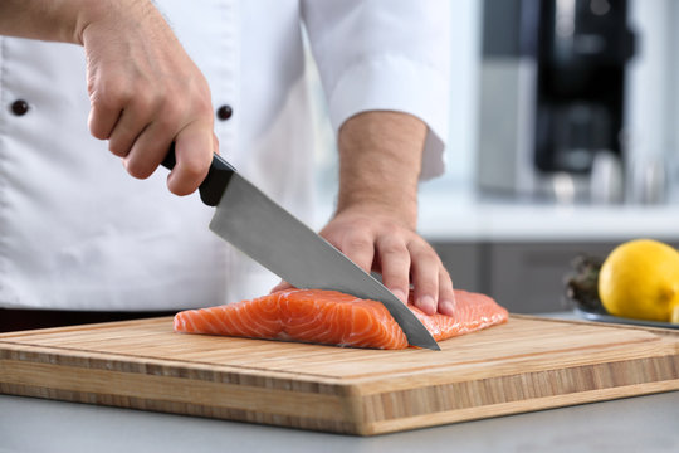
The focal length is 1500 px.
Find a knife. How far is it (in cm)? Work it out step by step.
Location: (291, 246)
Edges: (165, 157), (439, 349)
Span in the image = √((439 − 165)² + (349 − 157)²) = 335 px
Actual span ≈ 27.7 cm
Depth = focal length × actual span / span in the image = 1500 × 27.7 / 335 = 124.0 cm
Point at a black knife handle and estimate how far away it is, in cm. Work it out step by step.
Location: (210, 180)
Edges: (167, 155), (225, 186)
Span in the image = √((225 − 167)² + (186 − 155)²) = 66 px
Actual span ≈ 5.3 cm
Depth = focal length × actual span / span in the image = 1500 × 5.3 / 66 = 120.5 cm
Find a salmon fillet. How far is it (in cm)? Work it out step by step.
Location: (333, 320)
Edges: (175, 320), (507, 317)
Span in the image = √((507 − 175)² + (320 − 317)²) = 332 px
Actual span ≈ 26.8 cm
Depth = focal length × actual span / span in the image = 1500 × 26.8 / 332 = 121.1 cm
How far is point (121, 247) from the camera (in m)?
1.420
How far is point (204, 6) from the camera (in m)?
1.435
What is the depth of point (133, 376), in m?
1.109
